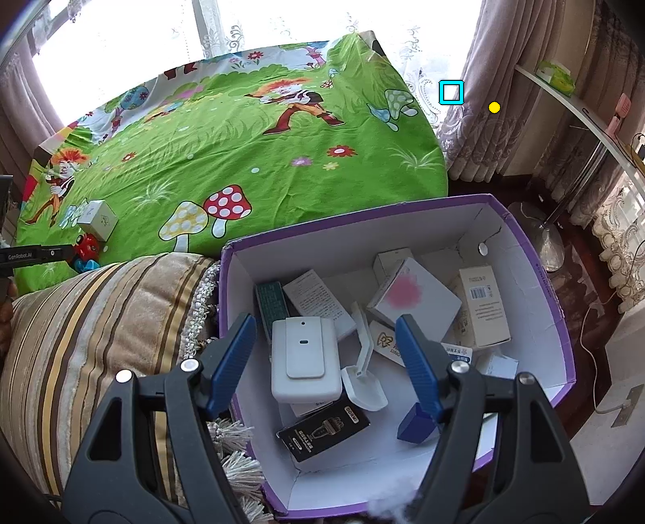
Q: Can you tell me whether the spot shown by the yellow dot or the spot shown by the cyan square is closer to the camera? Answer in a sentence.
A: In the depth comparison of the spot shown by the yellow dot and the spot shown by the cyan square, the closer one is the spot shown by the yellow dot.
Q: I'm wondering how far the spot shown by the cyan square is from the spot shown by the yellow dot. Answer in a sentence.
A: The spot shown by the yellow dot and the spot shown by the cyan square sit about 21.1 centimetres from each other.
